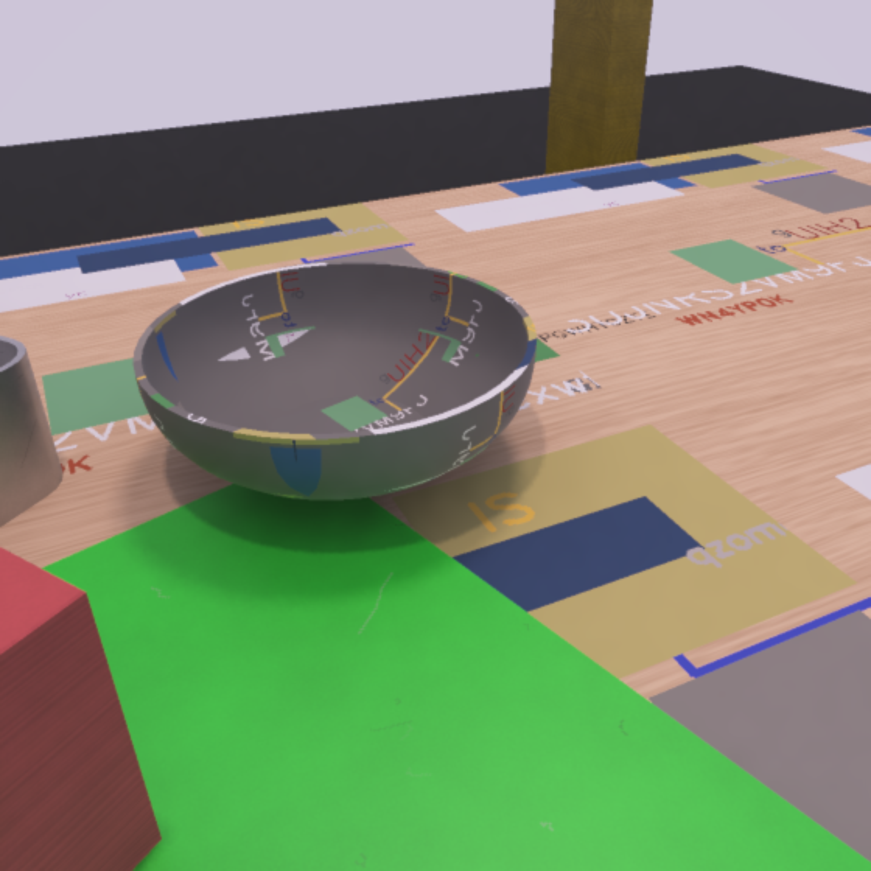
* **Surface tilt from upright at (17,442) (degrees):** 0°
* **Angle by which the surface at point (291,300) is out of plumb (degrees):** 15°
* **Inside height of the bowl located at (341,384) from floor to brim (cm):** 4.6 cm
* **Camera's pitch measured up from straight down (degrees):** 58°
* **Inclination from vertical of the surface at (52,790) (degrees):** 0°
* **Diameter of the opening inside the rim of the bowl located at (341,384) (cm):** 14.0 cm
